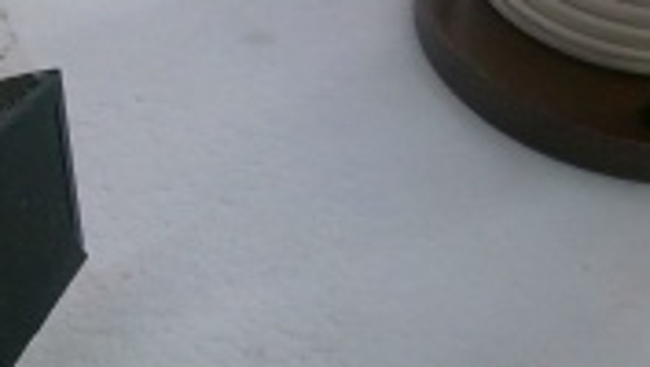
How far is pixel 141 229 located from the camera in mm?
155

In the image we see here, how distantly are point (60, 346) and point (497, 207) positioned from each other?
8.5 centimetres

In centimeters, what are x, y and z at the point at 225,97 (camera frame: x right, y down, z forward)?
(-2.2, -2.0, 18.0)

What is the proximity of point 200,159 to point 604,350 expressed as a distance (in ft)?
0.28

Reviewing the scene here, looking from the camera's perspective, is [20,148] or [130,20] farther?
[130,20]

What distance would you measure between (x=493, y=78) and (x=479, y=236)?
38mm

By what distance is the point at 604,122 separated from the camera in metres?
0.16

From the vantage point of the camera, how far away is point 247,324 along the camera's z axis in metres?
0.14

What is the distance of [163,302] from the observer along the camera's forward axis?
14.4cm

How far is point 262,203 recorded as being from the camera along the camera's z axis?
160 mm

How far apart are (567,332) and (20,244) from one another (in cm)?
9.5

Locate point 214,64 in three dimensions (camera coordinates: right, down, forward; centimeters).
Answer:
(-2.6, -2.8, 18.8)

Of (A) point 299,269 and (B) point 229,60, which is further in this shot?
(B) point 229,60

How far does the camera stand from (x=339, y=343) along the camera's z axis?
139mm

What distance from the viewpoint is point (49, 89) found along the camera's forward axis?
0.300ft

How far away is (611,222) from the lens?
0.16 metres

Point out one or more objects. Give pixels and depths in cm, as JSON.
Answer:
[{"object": "dark holder", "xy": [607, 108], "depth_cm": 16.5}]
